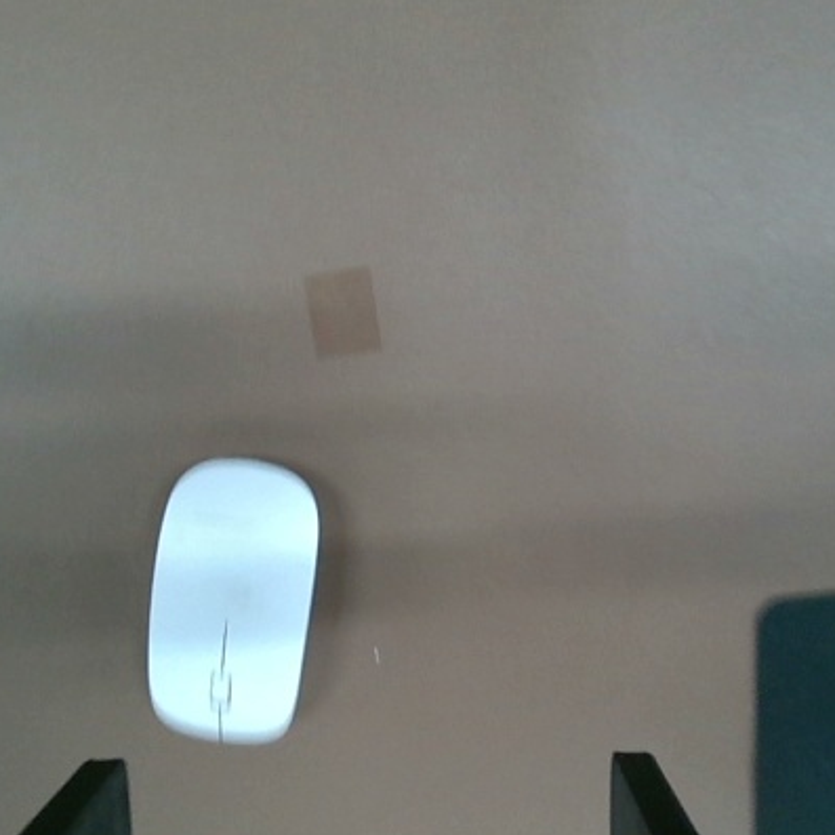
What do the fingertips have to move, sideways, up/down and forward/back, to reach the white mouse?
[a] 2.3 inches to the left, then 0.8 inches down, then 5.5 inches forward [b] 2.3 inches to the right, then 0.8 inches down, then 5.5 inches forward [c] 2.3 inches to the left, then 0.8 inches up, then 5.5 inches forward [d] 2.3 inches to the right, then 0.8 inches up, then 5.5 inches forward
c
